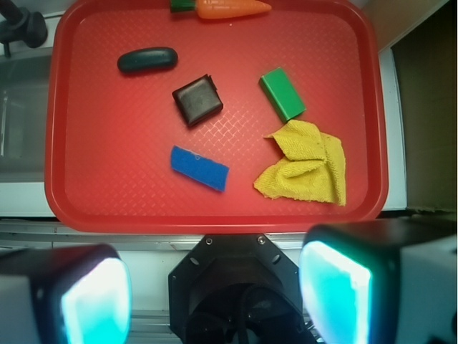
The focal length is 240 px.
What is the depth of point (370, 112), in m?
0.280
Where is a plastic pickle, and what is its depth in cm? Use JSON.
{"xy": [147, 59], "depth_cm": 26.3}
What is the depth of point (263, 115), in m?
0.280
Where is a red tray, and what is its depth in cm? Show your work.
Position in the image: (64, 193)
Endpoints: (47, 117), (383, 117)
Span in the image = 383 - 47 = 336 px
Actual span: about 39.3 cm
Distance from the camera = focal length * actual span / span in the image = 240 * 39.3 / 336 = 28.1 cm
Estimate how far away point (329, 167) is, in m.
0.261
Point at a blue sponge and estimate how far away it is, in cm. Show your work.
Position in the image: (200, 168)
Endpoints: (171, 158), (226, 180)
Span in the image = sqrt((226 - 171)^2 + (180 - 158)^2) = 59 px
Actual span: about 6.5 cm
Distance from the camera = focal length * actual span / span in the image = 240 * 6.5 / 59 = 26.4 cm
